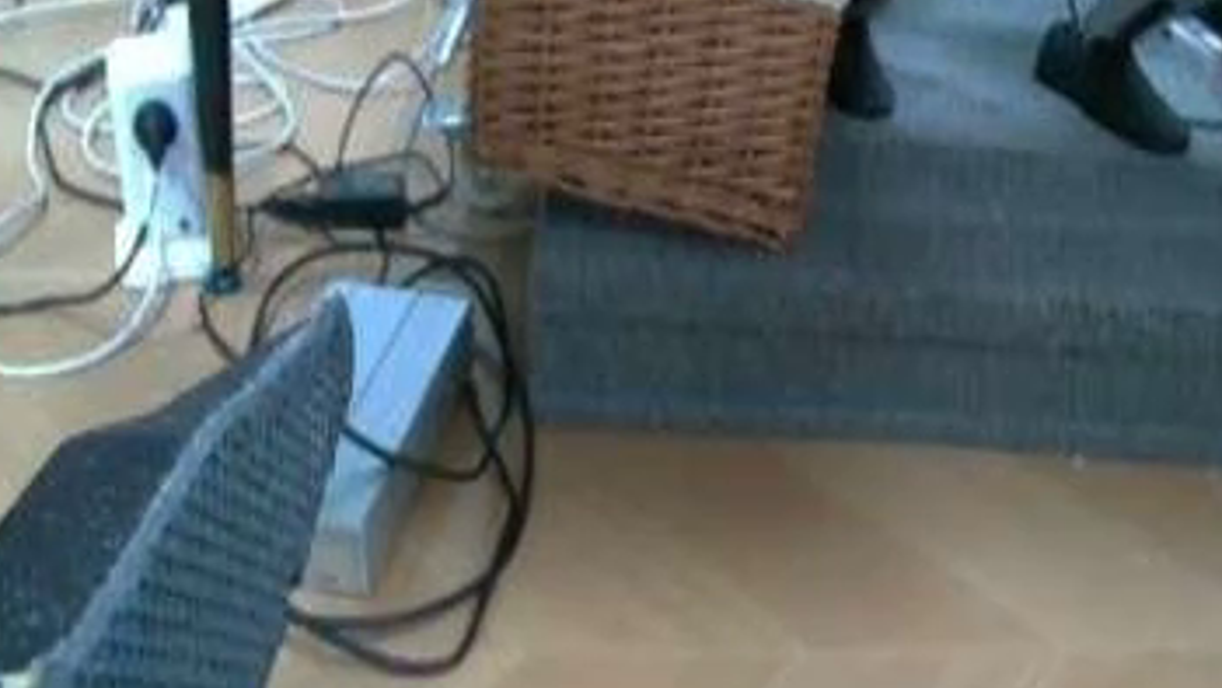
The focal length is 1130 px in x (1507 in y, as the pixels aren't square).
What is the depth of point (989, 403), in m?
1.001
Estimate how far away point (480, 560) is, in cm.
85.6
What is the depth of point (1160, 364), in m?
0.996
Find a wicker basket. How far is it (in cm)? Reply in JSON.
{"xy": [647, 64], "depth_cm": 92.7}
